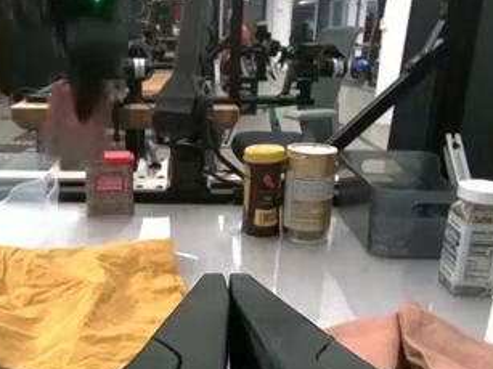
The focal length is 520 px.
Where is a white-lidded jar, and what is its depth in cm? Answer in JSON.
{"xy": [477, 215], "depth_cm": 47.7}
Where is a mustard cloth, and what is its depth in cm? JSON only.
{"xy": [60, 310], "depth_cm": 45.5}
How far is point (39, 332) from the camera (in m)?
0.432
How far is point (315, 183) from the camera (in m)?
0.602
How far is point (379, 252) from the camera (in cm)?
58.8
